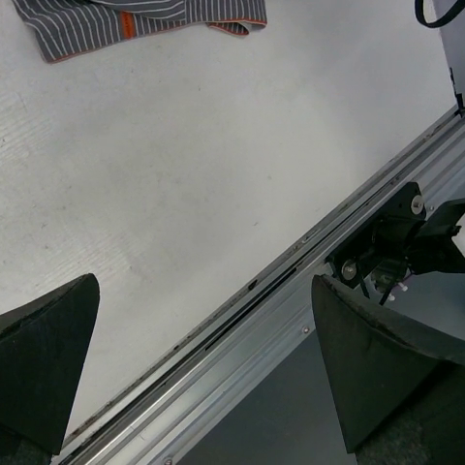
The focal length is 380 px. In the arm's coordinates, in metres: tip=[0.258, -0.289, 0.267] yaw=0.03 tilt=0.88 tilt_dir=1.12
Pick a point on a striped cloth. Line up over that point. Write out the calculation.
Striped cloth: at (69, 28)
Going straight down, the gripper lands at: (92, 219)
Error right in the image ≈ -0.017 m
Error up in the image ≈ 0.167 m
Image right, in the arm's axes = (cos(yaw), sin(yaw)) = (cos(0.03), sin(0.03)) = (1.000, 0.030)
Image up, in the arm's axes = (-sin(yaw), cos(yaw)) = (-0.030, 1.000)
Move = error right * image right + error up * image up = -0.017 * (1.000, 0.030) + 0.167 * (-0.030, 1.000) = (-0.022, 0.166) m
Target = tip + move = (0.258, -0.289) + (-0.022, 0.166) = (0.236, -0.123) m
Distance to move = sqrt((-0.022)^2 + 0.166^2) = 0.167 m
Lined up already (within 0.02 m)? 0.167 >= 0.02, so no
